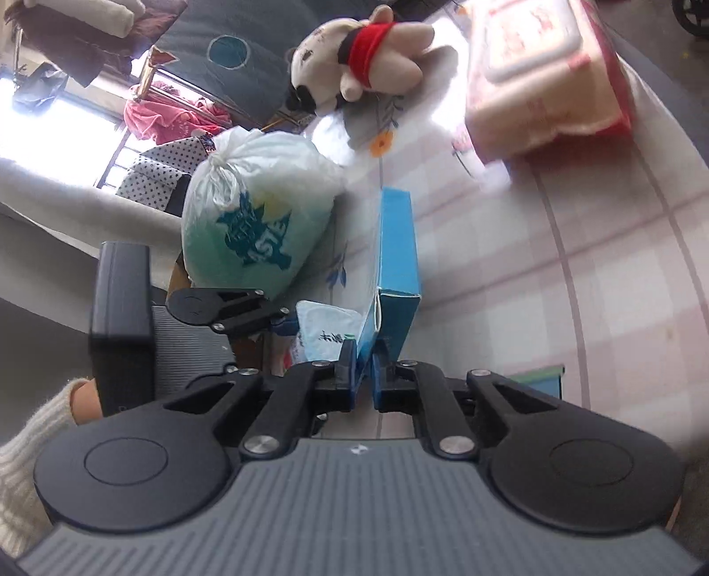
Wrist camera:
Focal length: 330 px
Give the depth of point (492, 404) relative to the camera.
Looks like 7.2 cm.
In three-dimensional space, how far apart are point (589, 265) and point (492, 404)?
approx 14.0 cm
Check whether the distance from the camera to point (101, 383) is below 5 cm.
Nope
